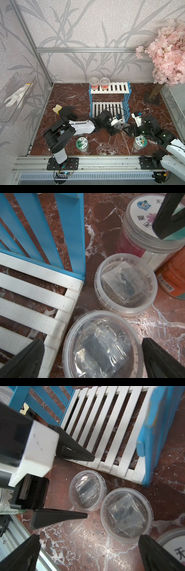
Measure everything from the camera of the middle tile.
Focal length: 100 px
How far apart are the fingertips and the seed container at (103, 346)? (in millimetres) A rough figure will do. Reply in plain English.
The gap is 10 millimeters.
